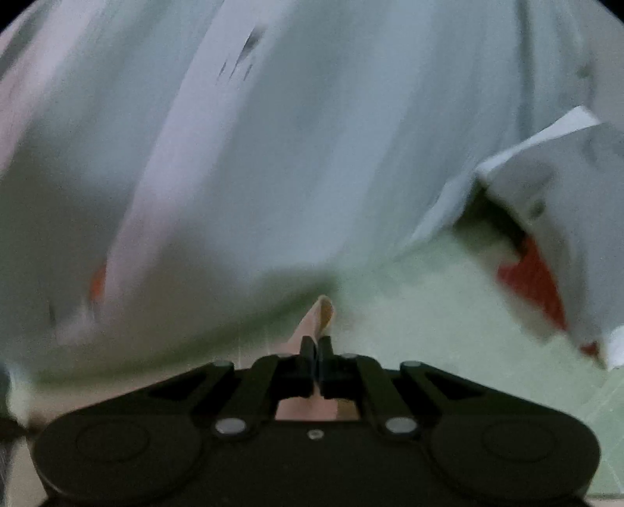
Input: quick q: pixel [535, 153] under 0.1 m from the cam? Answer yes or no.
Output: no
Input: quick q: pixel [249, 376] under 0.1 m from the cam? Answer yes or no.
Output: yes
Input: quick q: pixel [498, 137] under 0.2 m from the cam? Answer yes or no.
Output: no
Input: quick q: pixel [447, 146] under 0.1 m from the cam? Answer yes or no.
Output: no
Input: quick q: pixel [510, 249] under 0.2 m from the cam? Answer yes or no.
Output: no
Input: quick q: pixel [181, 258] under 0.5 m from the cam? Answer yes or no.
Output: yes
